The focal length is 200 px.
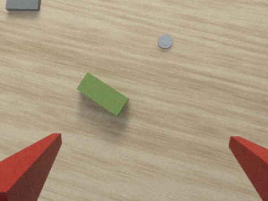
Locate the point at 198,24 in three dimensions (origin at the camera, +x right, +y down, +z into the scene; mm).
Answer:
(79, -93, 253)

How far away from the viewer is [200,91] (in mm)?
245

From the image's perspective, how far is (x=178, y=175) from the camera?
0.776 feet

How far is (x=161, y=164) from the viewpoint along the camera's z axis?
0.782ft

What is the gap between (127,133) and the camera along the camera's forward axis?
24.3cm

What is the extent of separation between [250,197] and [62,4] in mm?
323

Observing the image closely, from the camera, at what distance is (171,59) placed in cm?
25.0

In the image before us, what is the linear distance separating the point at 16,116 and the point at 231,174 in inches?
10.50

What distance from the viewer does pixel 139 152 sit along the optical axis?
24.0 cm

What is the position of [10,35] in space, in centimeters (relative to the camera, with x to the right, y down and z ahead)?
(-16.6, -8.7, 26.0)

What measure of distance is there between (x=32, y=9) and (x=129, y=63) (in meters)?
0.149

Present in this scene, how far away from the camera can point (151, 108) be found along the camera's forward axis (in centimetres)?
24.5

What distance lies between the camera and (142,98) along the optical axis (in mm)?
246

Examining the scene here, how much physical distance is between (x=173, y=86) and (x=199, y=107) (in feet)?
0.126
